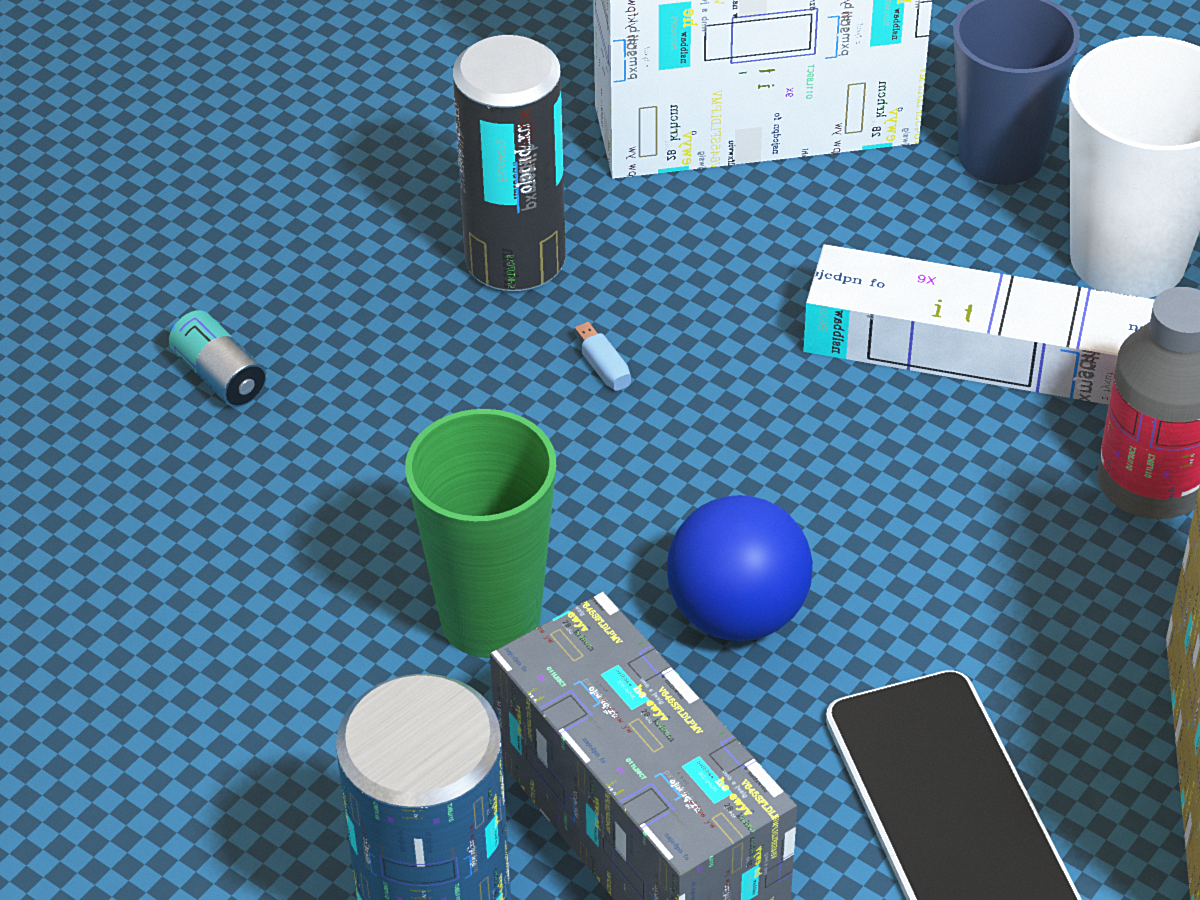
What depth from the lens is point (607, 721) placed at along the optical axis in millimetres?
1194

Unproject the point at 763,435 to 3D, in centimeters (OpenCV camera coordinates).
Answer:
(8.1, -0.7, 140.7)

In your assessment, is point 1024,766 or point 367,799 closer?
point 367,799

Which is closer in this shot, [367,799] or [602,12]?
[367,799]

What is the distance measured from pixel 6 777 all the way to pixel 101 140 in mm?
429

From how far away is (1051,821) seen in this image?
1.25m

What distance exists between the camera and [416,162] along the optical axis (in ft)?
5.07

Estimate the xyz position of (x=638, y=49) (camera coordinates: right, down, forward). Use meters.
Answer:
(0.020, -0.208, 1.471)

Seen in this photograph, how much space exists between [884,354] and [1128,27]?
310 mm

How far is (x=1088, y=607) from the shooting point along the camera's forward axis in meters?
1.33

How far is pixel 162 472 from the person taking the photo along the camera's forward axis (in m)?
1.40

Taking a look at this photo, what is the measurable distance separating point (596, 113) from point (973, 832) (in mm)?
514

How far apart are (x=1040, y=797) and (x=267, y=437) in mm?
423

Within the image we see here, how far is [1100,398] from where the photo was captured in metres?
1.42

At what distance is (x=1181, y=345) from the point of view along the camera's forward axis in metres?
1.30

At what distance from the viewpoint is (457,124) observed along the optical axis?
4.632ft

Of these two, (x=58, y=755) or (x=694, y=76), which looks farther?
(x=694, y=76)
